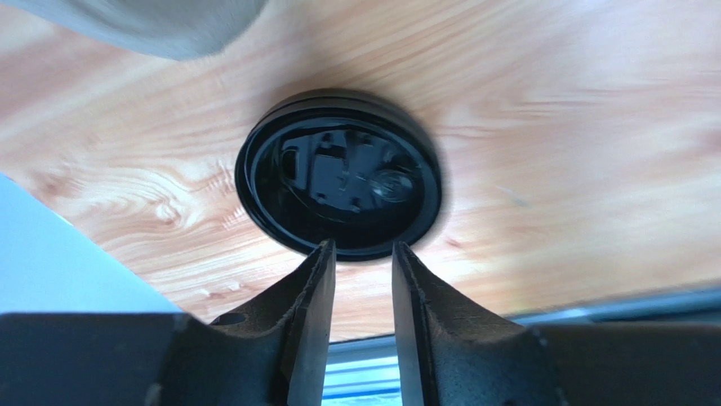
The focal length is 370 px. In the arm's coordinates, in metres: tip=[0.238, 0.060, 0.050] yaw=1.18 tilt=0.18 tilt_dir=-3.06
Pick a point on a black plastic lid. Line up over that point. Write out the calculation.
Black plastic lid: at (339, 171)
Going straight down, the gripper lands at: (370, 197)
Error right in the image ≈ -0.015 m
Error up in the image ≈ 0.015 m
Image right, in the arm's axes = (cos(yaw), sin(yaw)) = (cos(1.18), sin(1.18)) = (0.381, 0.925)
Image up, in the arm's axes = (-sin(yaw), cos(yaw)) = (-0.925, 0.381)
Move = error right × image right + error up × image up = -0.015 × (0.381, 0.925) + 0.015 × (-0.925, 0.381) = (-0.020, -0.008) m
Target = tip + move = (0.238, 0.060) + (-0.020, -0.008) = (0.218, 0.052) m
Distance to move = √((-0.020)² + (-0.008)²) = 0.022 m
Lined up before the move (within 0.02 m)? 0.022 ≥ 0.02, so no
